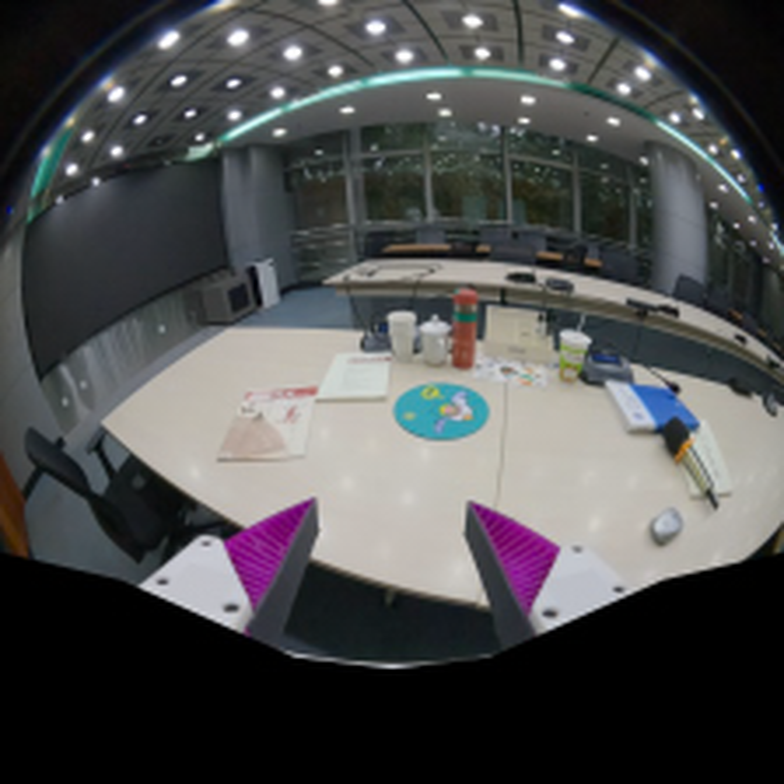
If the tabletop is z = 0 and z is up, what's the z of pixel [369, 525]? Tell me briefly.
It's 0.0 centimetres up.

